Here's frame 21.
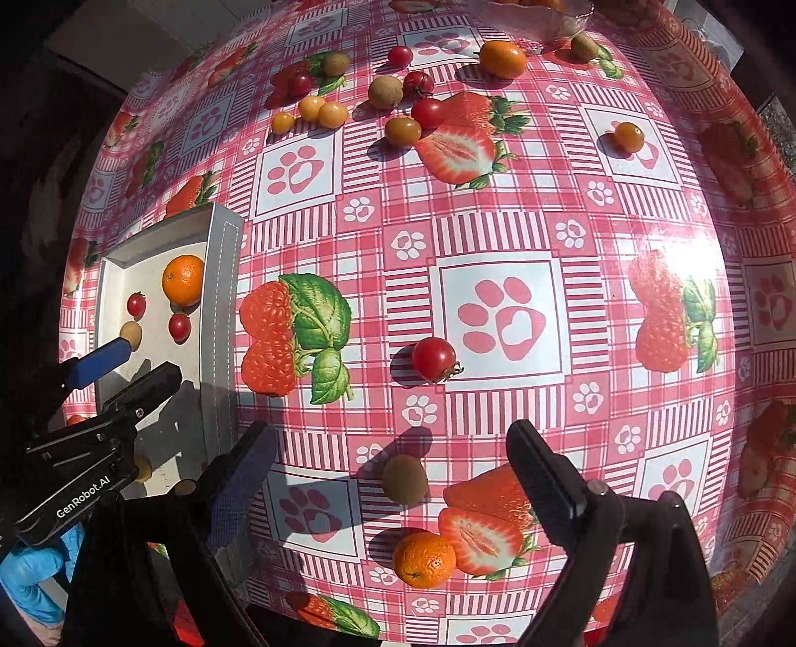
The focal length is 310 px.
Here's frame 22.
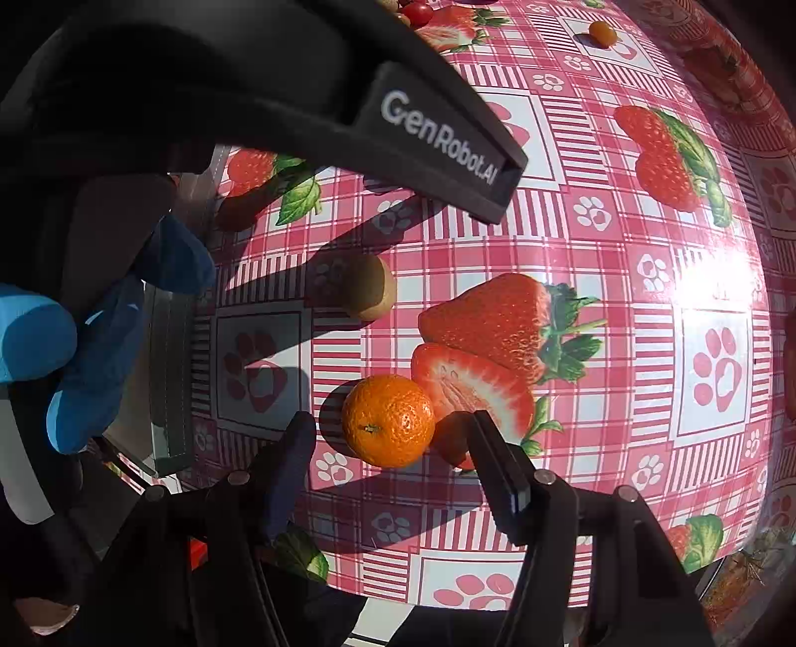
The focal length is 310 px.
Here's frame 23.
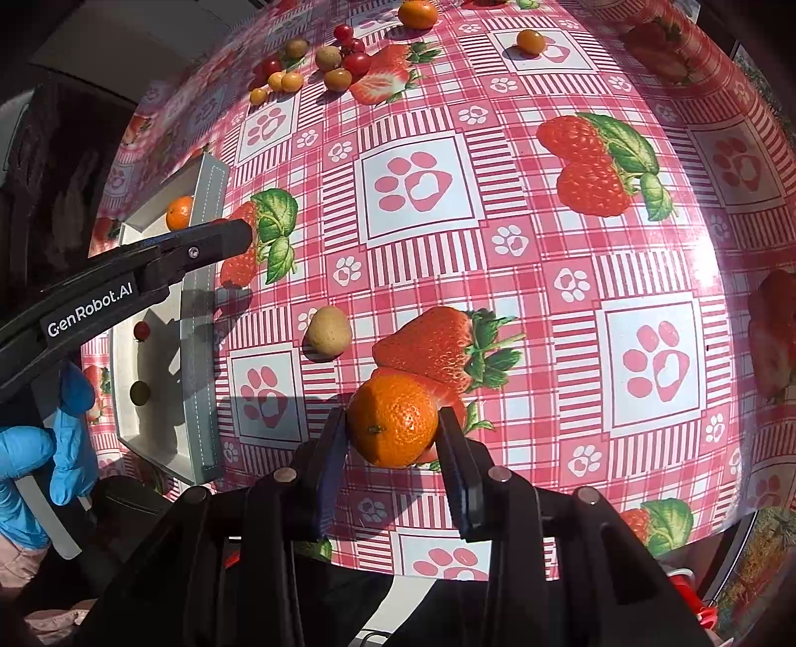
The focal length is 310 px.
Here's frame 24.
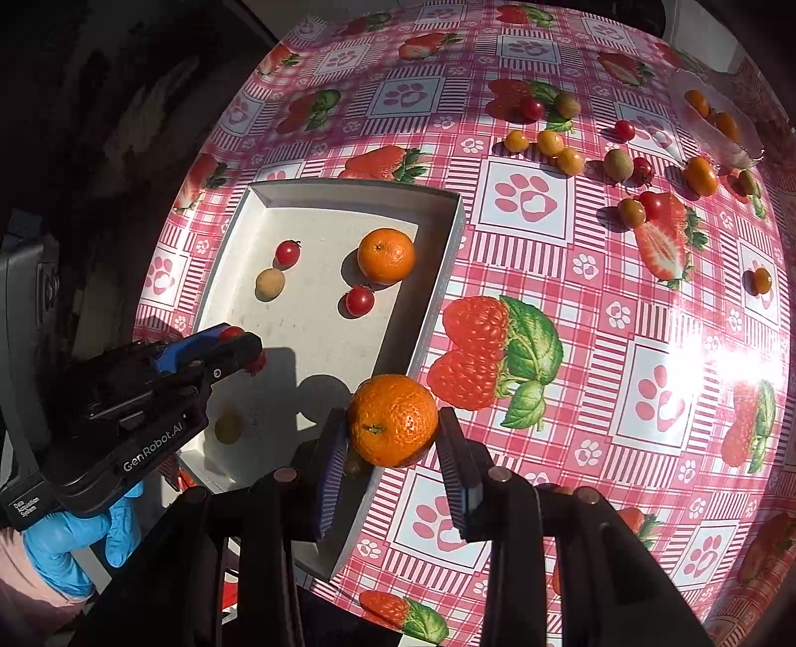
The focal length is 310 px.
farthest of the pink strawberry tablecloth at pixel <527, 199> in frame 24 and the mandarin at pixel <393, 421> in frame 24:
The pink strawberry tablecloth
